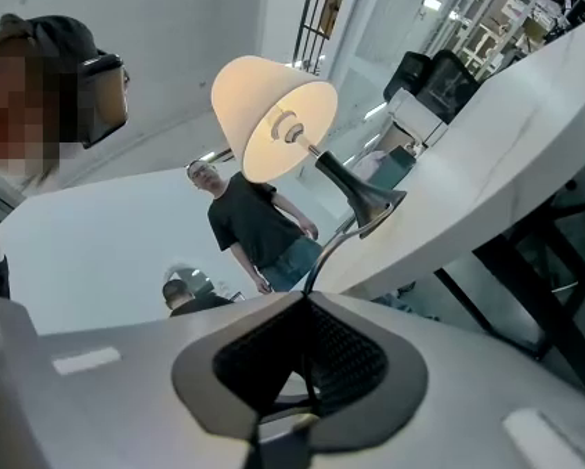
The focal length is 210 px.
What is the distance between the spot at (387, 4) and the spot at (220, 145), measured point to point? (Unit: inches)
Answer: Around 207.9 inches, point to point.
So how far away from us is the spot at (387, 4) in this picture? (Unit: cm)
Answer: The camera is 164.4 centimetres from the spot at (387, 4).
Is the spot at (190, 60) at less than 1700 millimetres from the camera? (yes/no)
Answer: No.
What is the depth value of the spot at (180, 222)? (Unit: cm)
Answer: About 219.5 centimetres from the camera.
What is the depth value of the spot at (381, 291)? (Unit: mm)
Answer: Somewhere near 122 millimetres.
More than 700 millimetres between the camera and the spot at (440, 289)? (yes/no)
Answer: Yes.
